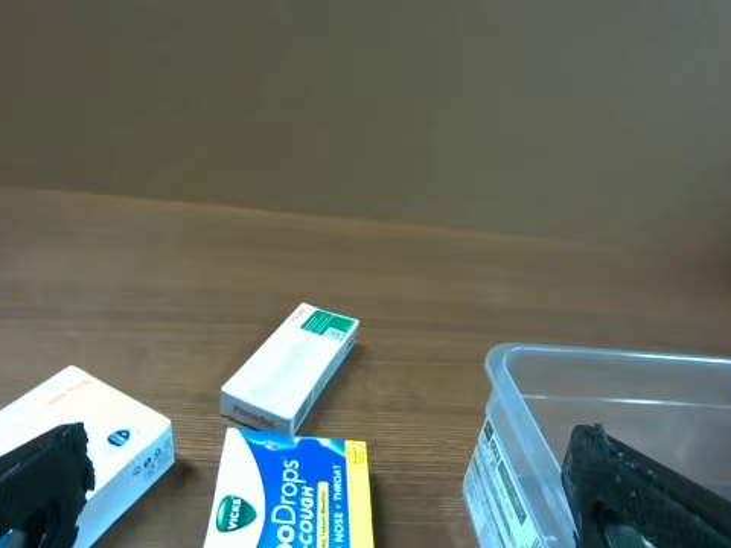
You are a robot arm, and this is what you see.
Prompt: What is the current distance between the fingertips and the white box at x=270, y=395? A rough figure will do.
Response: 22 cm

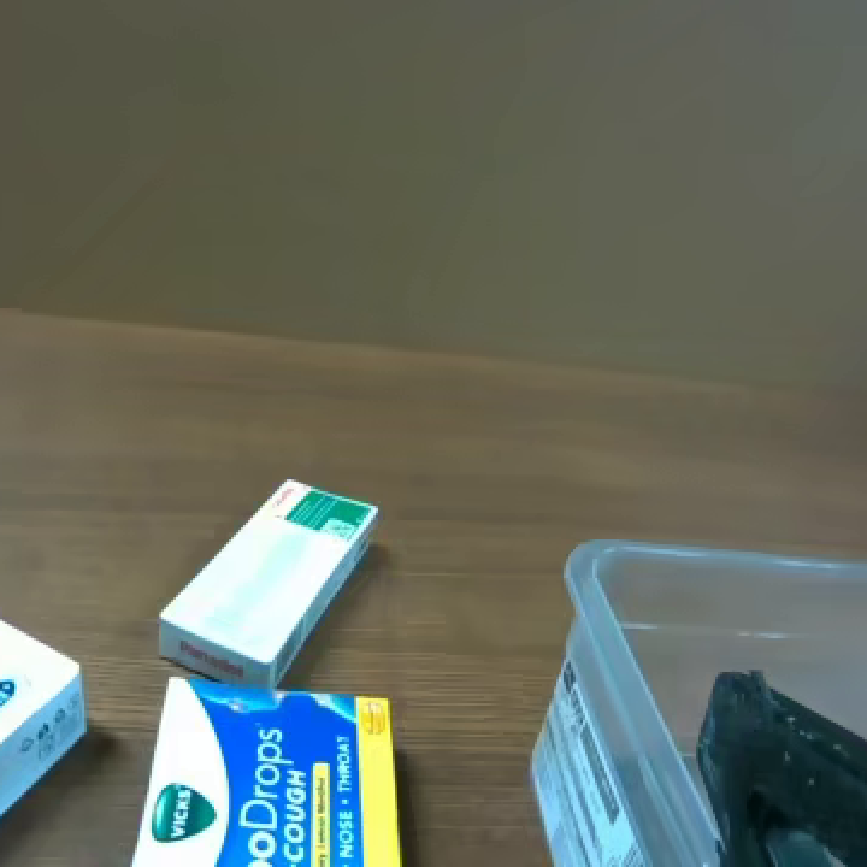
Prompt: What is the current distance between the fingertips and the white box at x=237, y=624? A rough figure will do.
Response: 22 cm

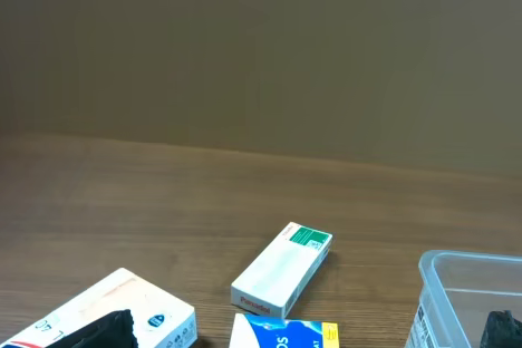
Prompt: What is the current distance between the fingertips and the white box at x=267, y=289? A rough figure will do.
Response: 22 cm

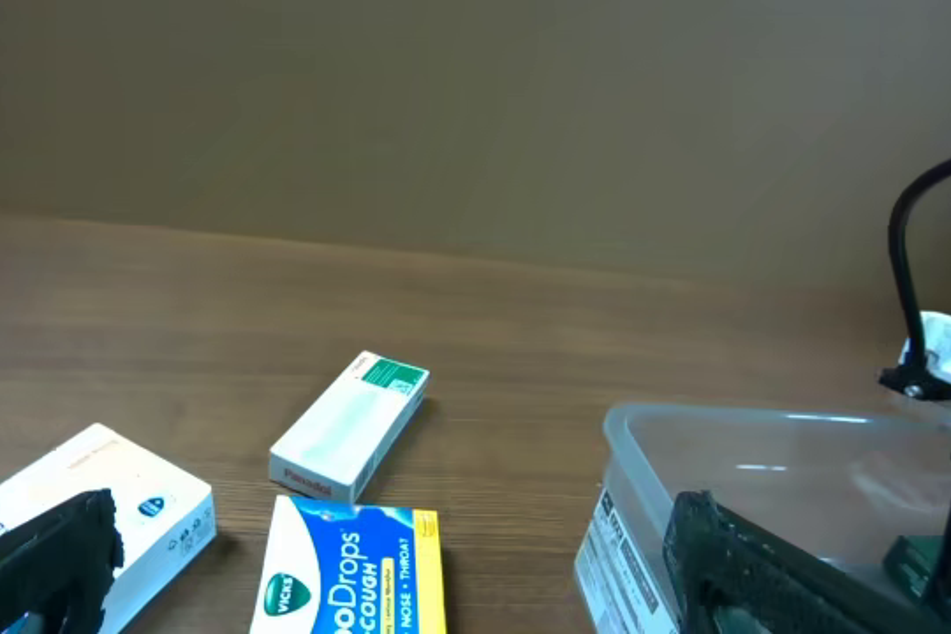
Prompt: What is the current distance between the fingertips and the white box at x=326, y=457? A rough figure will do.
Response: 22 cm

